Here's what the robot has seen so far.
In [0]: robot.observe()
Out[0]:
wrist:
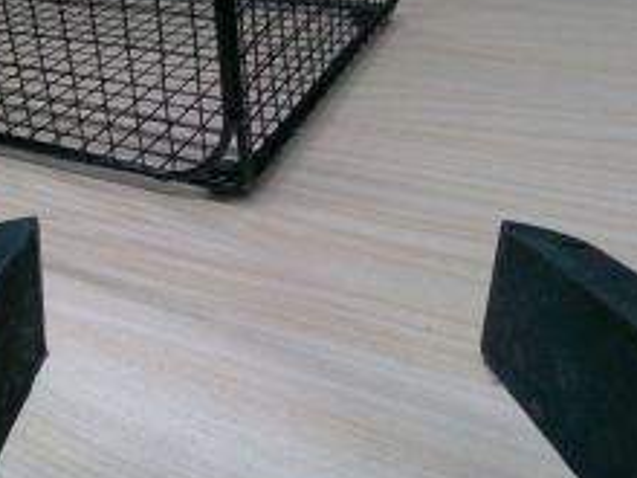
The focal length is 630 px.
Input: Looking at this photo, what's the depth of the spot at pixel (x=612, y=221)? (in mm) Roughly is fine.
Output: Depth: 230 millimetres.
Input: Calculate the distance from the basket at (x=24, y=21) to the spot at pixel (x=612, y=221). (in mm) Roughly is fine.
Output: Close to 345 millimetres.
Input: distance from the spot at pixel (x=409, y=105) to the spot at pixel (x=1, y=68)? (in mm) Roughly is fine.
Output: They're about 216 millimetres apart.
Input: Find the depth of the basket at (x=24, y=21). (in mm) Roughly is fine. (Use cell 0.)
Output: Somewhere near 373 millimetres.
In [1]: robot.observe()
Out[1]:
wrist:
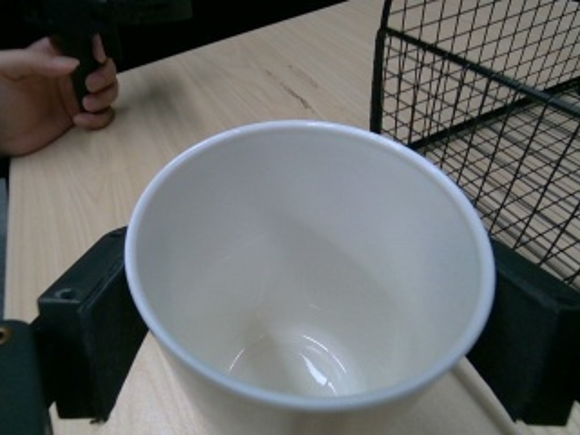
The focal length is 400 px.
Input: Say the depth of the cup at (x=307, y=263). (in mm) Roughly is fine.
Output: 117 millimetres from the camera.
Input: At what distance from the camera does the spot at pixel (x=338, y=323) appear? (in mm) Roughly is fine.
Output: About 127 millimetres from the camera.
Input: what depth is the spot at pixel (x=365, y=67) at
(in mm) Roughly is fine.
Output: I'd say 395 millimetres.
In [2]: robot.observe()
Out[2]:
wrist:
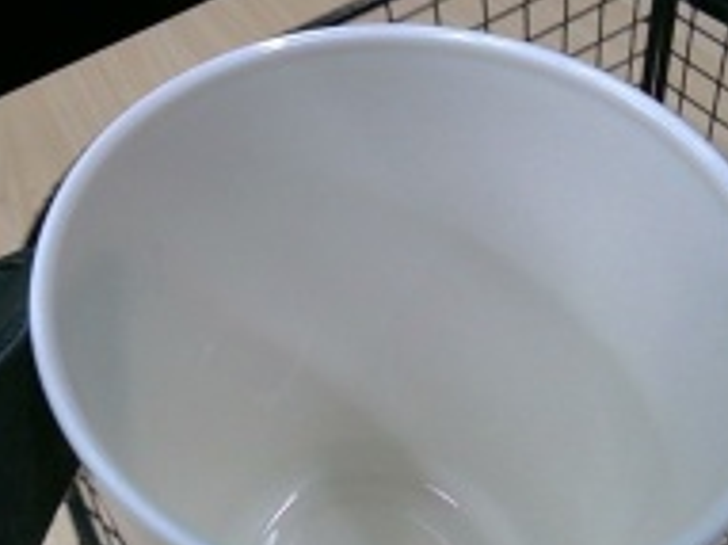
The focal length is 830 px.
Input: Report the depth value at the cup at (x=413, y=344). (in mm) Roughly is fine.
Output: The camera is 119 millimetres from the cup at (x=413, y=344).
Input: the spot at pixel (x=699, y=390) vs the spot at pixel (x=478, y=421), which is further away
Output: My answer is the spot at pixel (x=478, y=421).
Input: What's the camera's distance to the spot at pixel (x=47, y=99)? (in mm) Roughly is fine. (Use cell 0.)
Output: About 286 millimetres.
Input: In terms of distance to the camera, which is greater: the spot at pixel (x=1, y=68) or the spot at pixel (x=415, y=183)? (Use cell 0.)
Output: My answer is the spot at pixel (x=1, y=68).
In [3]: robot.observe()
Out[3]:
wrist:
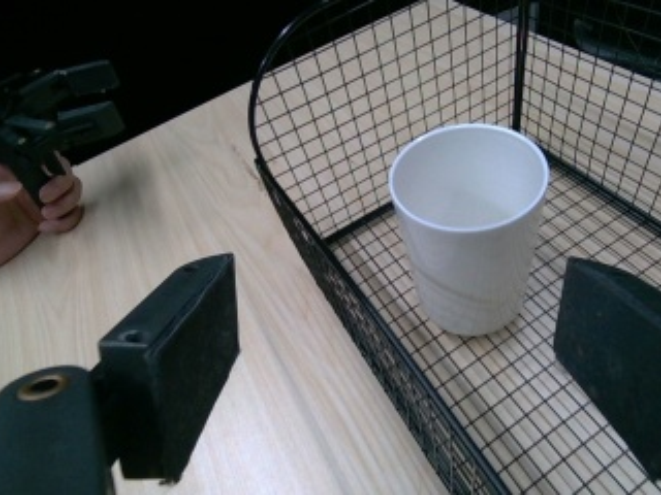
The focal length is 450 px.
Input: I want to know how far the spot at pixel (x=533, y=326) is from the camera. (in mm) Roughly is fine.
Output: It's roughly 264 millimetres from the lens.
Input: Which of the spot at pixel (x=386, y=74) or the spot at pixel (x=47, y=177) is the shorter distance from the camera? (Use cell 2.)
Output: It's the spot at pixel (x=386, y=74).
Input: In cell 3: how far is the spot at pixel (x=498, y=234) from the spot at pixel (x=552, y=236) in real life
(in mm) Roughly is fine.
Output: Just about 143 millimetres.
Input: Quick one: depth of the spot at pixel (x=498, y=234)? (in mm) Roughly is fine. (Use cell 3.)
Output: Estimated at 185 millimetres.
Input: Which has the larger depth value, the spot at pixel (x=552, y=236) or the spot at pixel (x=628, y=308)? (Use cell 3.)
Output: It would be the spot at pixel (x=552, y=236).
